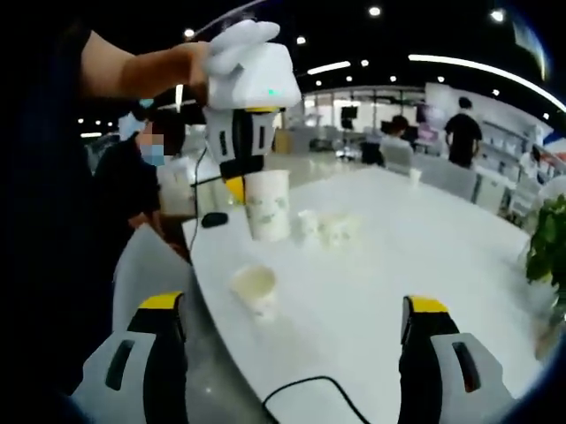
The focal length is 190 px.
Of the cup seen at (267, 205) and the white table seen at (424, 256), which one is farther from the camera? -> The white table is further away.
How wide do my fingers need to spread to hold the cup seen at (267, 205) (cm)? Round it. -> Roughly 7 centimeters.
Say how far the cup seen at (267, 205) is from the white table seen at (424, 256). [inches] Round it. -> ~16 inches
